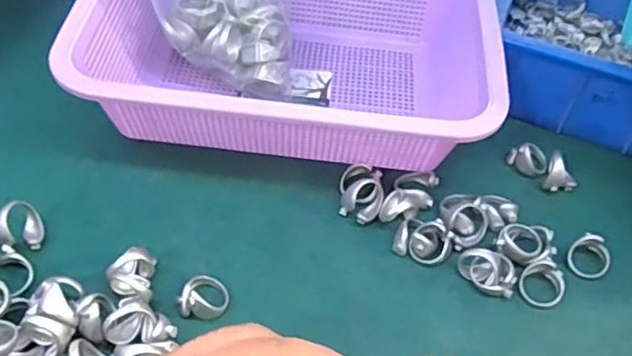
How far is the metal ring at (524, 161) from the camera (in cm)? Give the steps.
Endpoints: (505, 160), (547, 160)
True size ≈ 2.9 cm
Size in the image = 547 - 505 = 42 px
Focal length ≈ 590 px
Depth = focal length × true size / size in the image = 590 × 2.9 / 42 = 40.7 cm
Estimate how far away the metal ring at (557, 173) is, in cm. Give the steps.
Endpoints: (556, 150), (556, 191)
True size ≈ 2.8 cm
Size in the image = 191 - 150 = 41 px
Depth = focal length × true size / size in the image = 590 × 2.8 / 41 = 40.3 cm
